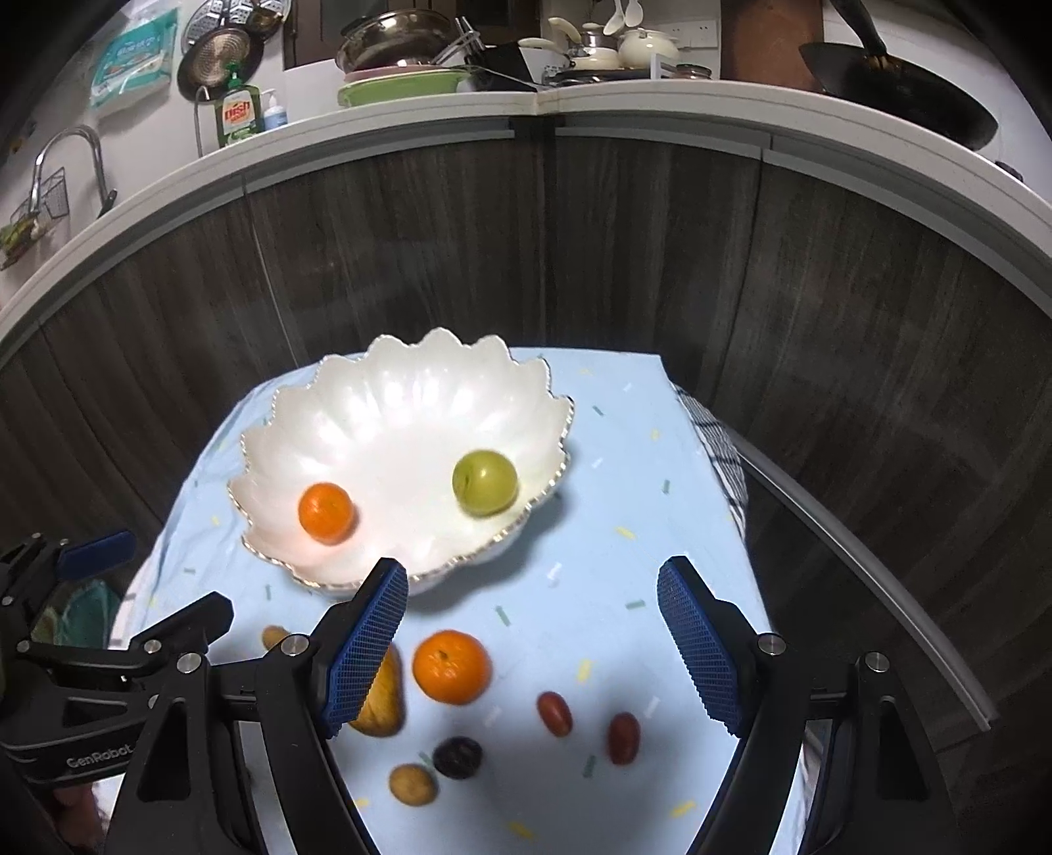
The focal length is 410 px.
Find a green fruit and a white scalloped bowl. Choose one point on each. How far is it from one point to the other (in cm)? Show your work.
Green fruit: pixel (485, 482), depth: about 28.3 cm
White scalloped bowl: pixel (369, 408), depth: about 39.0 cm
Gap in the image plane: about 14.9 cm
Depth gap = 39.0 - 28.3 = 10.7 cm
Distance = sqrt(gap in the image plane^2 + depth gap^2) = sqrt(14.9^2 + 10.7^2) = 18.3 cm
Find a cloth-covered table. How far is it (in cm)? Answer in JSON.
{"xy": [625, 461], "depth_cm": 34.8}
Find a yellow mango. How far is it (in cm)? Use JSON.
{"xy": [385, 704], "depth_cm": 19.0}
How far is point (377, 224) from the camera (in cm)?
47.4
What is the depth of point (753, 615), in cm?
23.0
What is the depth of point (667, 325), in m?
0.471
